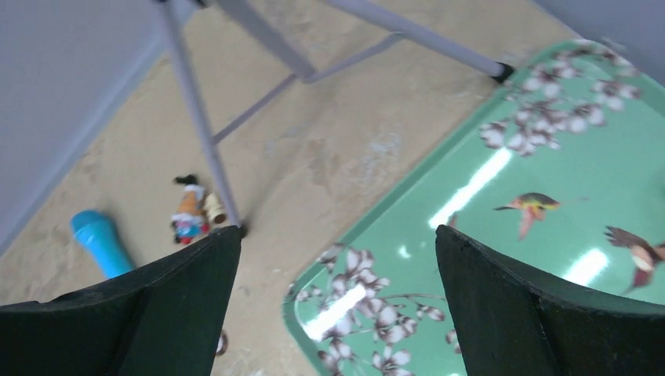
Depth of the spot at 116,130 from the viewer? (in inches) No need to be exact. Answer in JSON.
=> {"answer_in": 21}
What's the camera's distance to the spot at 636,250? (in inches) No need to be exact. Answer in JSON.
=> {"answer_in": 12}
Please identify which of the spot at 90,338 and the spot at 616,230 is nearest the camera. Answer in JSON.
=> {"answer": "spot at 90,338"}
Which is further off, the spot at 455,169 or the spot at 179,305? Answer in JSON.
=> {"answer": "spot at 455,169"}
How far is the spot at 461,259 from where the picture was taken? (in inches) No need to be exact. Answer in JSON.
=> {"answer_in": 5}
